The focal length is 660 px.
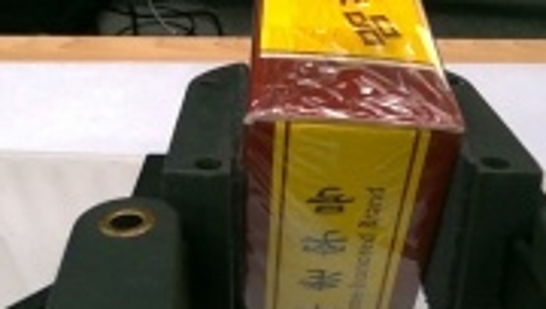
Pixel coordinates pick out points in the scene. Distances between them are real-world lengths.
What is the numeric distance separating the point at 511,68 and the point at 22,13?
140.2 centimetres

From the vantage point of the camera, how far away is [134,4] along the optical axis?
1910mm

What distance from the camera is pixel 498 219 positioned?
7.7 centimetres

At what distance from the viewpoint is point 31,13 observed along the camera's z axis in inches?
61.50

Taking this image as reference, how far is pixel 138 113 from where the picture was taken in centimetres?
38.8

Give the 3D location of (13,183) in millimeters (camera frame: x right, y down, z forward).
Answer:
(-89, 10, 227)

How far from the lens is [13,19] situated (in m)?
1.54

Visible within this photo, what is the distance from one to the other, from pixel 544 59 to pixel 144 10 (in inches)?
62.57

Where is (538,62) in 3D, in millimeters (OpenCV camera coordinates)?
(171, -60, 423)

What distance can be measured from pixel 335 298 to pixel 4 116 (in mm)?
348

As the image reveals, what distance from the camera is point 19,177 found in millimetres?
226

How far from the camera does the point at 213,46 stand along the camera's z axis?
0.47 meters

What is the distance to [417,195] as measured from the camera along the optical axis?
0.08 m

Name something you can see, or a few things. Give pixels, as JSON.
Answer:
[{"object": "red-and-yellow rectangular box", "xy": [338, 186]}]
